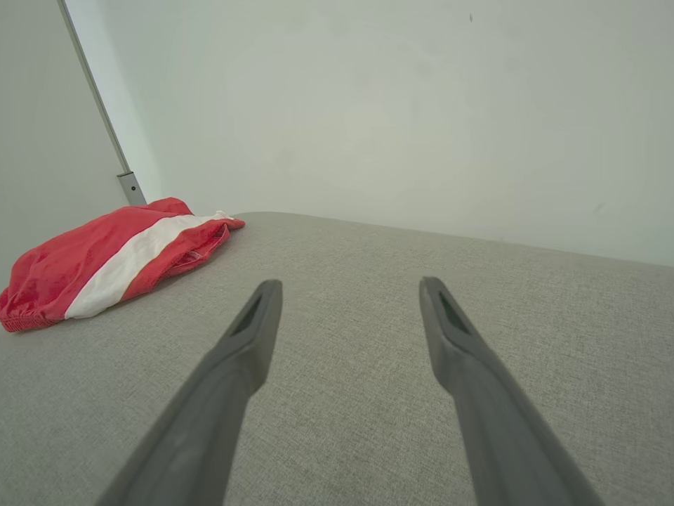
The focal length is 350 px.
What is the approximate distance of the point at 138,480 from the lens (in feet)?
0.174

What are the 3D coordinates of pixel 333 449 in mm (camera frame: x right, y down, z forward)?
(-2, 113, 190)

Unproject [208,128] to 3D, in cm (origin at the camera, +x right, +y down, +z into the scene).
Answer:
(-30.7, -30.1, 88.5)

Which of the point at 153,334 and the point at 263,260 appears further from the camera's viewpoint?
the point at 263,260

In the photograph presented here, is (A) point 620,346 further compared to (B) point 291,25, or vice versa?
(B) point 291,25

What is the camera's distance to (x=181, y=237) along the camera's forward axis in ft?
1.435

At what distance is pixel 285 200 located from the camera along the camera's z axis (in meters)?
0.828

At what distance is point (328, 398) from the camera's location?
22.1 centimetres

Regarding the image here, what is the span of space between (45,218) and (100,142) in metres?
0.252

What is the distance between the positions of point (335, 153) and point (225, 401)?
65.9cm

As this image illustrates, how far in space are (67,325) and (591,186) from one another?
2.185 ft

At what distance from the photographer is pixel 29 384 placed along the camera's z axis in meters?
0.307

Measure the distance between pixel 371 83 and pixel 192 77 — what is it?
1.579ft

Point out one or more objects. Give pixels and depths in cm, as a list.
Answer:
- garment (54, 270): 38.0 cm

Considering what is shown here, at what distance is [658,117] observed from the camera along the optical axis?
388 mm

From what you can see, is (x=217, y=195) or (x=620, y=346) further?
(x=217, y=195)

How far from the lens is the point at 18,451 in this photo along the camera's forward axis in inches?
9.66

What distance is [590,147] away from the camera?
1.446 feet
